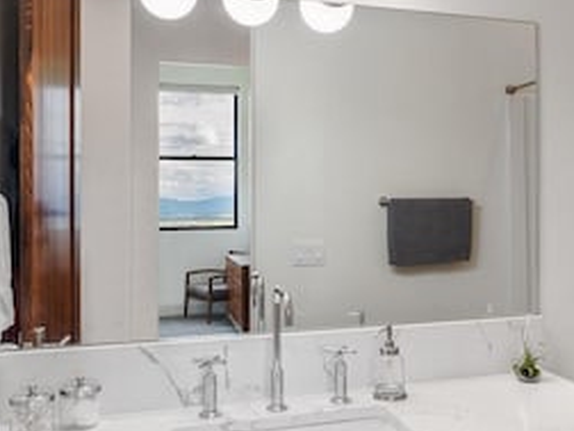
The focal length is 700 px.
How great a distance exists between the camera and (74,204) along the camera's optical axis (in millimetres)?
1636

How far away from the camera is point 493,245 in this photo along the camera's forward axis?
1.88m

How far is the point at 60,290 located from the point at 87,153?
0.31m

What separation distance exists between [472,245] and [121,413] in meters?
0.96

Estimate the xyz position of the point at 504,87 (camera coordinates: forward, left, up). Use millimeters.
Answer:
(1879, -603, 353)

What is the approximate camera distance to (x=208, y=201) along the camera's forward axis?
5.55ft

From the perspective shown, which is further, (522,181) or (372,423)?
(522,181)

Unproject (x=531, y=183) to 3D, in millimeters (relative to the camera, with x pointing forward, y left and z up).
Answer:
(1902, -689, 90)

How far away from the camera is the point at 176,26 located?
168 centimetres

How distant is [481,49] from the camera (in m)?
1.86

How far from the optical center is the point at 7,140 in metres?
1.61

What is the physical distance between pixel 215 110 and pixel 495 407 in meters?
0.95

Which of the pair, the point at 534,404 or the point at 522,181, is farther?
the point at 522,181

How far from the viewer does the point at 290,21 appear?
5.71 ft

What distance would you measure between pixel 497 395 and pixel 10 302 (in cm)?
112

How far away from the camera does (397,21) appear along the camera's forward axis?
1799 mm

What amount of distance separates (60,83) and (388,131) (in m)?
0.79

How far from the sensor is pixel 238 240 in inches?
67.4

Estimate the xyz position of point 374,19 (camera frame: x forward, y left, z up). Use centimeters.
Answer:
(179, -23, 50)

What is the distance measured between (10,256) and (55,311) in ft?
0.49
